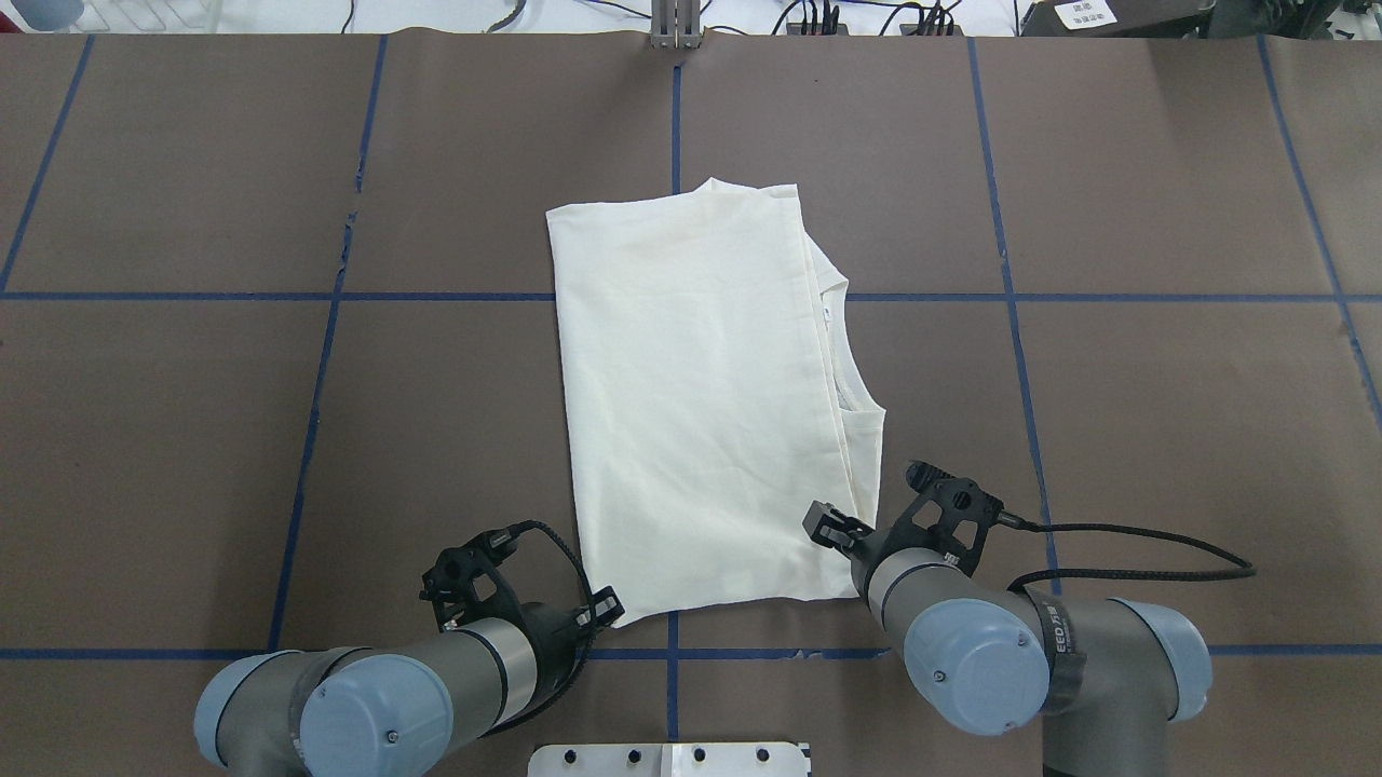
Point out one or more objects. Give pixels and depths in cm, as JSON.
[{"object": "aluminium frame post", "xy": [675, 24], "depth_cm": 99.1}]
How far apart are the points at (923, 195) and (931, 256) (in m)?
0.085
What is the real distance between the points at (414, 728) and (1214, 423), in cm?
86.8
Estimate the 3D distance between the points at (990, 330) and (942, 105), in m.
0.331
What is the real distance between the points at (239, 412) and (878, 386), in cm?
71.5
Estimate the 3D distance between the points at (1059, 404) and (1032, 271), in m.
0.170
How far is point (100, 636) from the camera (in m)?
0.759
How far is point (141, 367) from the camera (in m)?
0.860
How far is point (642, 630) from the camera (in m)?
0.765
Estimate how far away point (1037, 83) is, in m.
1.020
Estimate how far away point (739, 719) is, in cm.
73.6
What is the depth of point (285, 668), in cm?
50.0
